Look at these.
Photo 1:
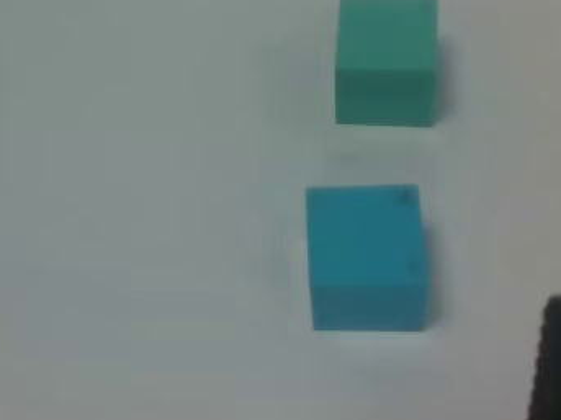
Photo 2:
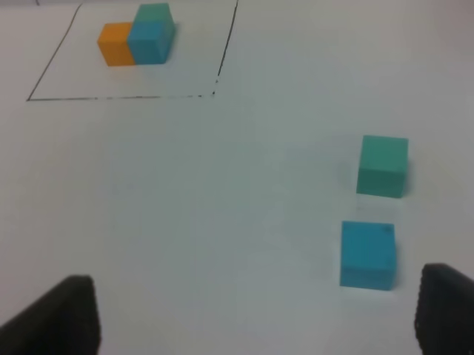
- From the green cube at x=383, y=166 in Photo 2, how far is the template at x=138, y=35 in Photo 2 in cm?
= 34.1
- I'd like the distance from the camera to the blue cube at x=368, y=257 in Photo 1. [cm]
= 35.0
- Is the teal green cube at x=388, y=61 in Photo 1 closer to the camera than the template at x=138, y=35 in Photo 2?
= yes
